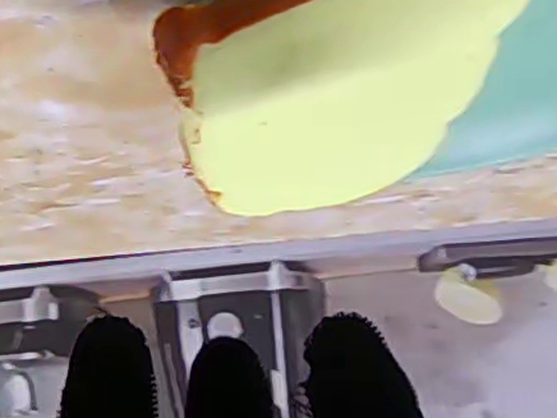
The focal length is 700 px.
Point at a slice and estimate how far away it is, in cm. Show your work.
Location: (339, 85)
Opposite edges: (178, 127), (508, 26)
Size in pixels = sqrt((508 - 178)^2 + (127 - 26)^2) = 345 px
Real size: about 10.2 cm
Depth = focal length * real size / size in pixels = 700 * 10.2 / 345 = 20.7 cm
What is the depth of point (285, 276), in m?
0.44
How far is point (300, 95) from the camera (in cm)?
20.5
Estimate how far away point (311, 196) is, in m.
0.28
